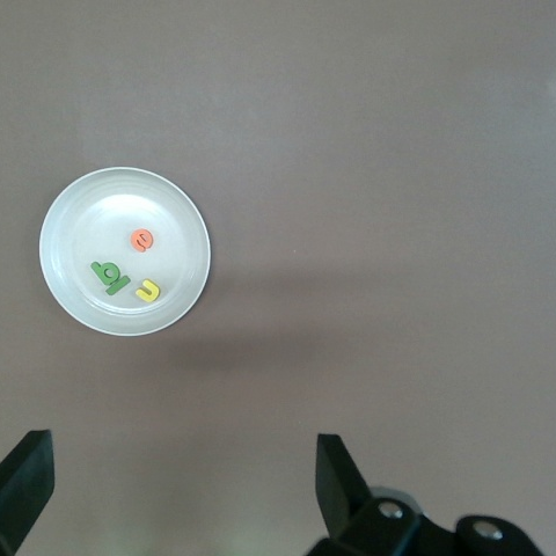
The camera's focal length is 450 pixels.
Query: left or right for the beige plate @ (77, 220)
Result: left
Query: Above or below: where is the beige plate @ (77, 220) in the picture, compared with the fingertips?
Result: above
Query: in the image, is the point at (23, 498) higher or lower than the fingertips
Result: lower
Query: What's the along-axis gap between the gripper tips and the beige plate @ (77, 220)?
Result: about 38.3cm
